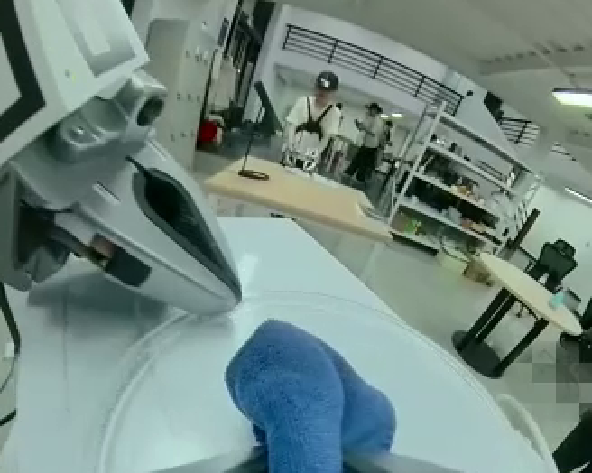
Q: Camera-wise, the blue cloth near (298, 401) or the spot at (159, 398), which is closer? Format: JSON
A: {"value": "blue cloth near (298, 401)"}
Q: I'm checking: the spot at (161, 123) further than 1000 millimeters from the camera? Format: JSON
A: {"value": true}
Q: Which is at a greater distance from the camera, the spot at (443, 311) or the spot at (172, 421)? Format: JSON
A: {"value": "spot at (443, 311)"}
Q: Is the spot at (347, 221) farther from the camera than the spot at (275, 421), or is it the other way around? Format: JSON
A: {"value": "spot at (347, 221)"}
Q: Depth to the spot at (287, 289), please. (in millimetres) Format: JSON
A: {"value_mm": 243}
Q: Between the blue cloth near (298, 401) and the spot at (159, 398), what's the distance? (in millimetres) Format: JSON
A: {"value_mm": 86}
